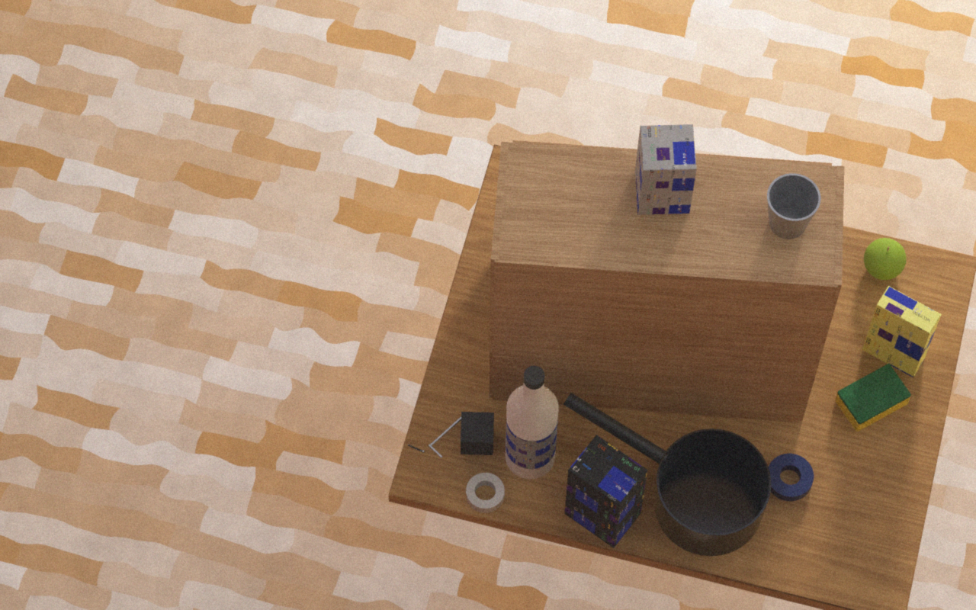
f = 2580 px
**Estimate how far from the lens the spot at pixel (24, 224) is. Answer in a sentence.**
The camera sees the spot at pixel (24, 224) at a depth of 4.84 meters.

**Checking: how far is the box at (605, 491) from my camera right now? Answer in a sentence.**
The box at (605, 491) is at a depth of 3.72 meters.

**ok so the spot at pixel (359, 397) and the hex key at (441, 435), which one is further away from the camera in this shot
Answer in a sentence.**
When the spot at pixel (359, 397) and the hex key at (441, 435) are compared by camera distance, the farther is the spot at pixel (359, 397).

